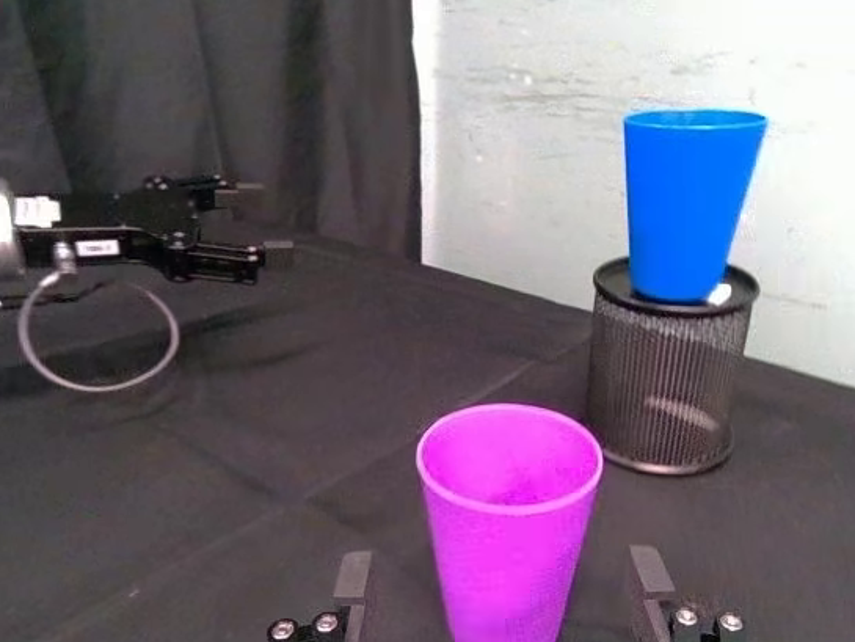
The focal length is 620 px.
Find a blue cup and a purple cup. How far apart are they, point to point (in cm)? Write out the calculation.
Blue cup: at (691, 159), depth ~ 26.1 cm
Purple cup: at (509, 470), depth ~ 24.3 cm
Offset in the image plane ~ 15.1 cm
Depth offset = 26.1 - 24.3 = 1.8 cm
Distance = sqrt(offset in the image plane**2 + depth offset**2) = sqrt(15.1**2 + 1.8**2) = 15.2 cm
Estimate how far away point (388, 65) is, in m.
0.910
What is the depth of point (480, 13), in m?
0.866
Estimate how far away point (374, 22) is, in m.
0.882
